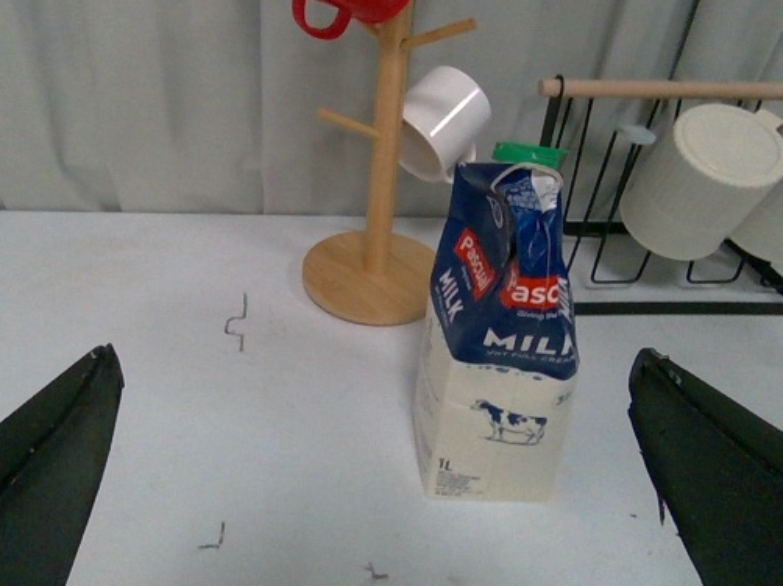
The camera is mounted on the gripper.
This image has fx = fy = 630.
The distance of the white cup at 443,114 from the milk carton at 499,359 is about 226 mm.
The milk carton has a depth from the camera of 298 mm.
